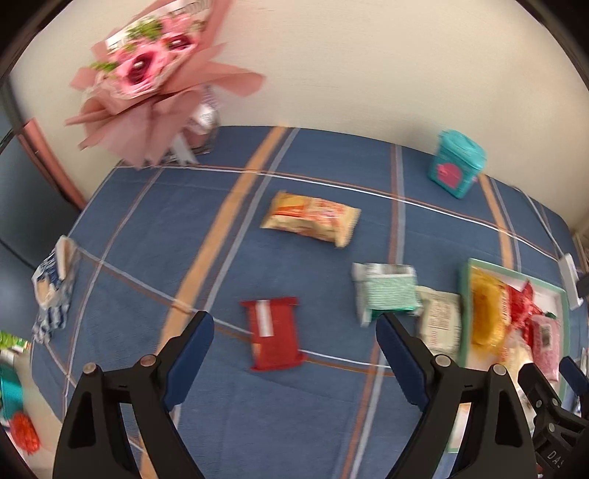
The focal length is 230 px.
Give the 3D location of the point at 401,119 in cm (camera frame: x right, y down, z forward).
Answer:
(19.4, -24.2, 32.2)

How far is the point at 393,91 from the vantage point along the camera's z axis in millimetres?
284

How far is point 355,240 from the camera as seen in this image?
10.54 inches

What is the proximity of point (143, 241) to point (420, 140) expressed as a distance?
0.513 m

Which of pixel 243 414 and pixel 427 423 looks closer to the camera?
pixel 427 423

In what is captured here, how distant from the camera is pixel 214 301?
24.2cm

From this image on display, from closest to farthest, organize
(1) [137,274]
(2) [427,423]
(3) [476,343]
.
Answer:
(2) [427,423]
(3) [476,343]
(1) [137,274]

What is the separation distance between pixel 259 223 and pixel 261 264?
0.189 feet

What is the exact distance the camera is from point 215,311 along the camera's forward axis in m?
0.237

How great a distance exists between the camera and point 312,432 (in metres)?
0.170

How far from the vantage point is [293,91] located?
33.7 centimetres

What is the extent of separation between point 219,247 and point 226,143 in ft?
0.781

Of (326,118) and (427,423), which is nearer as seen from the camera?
(427,423)

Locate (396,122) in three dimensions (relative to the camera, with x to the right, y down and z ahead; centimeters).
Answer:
(18.8, -23.9, 33.1)

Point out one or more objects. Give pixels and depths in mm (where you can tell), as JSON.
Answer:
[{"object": "red packet", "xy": [273, 333], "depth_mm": 201}, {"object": "green-and-white packet", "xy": [387, 290], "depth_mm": 213}, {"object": "cream packet", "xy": [440, 322], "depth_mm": 197}, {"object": "blue-and-white packet", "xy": [53, 287]}, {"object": "pink bouquet", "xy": [158, 81], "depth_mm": 184}, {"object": "yellow-orange packet", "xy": [311, 217], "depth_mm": 244}]

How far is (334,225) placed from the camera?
24.1cm

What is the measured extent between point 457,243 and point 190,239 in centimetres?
37.1

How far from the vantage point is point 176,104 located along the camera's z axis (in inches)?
8.53
